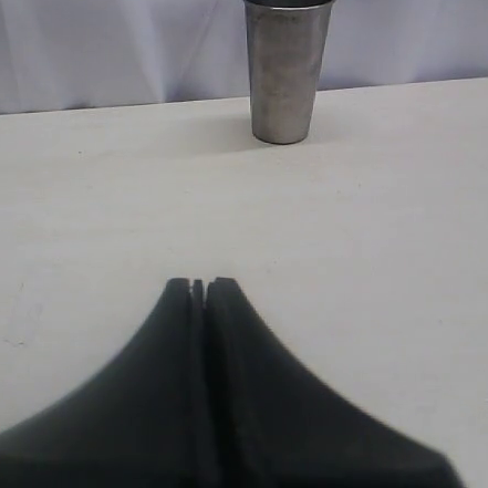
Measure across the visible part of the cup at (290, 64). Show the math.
Physical span ~ 7.0 cm
Opposite edges: (249, 64), (321, 64)
Span in pixels = 321 - 249 = 72 px
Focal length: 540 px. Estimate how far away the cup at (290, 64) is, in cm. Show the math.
Distance = focal length * physical span / span in pixels = 540 * 7.0 / 72 = 52.5 cm
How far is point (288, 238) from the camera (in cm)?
43.8
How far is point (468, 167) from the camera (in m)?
0.525
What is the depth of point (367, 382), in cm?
32.1
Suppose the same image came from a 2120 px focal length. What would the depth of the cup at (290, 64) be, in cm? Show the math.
Distance = focal length * physical span / span in pixels = 2120 * 7.0 / 72 = 206.1 cm
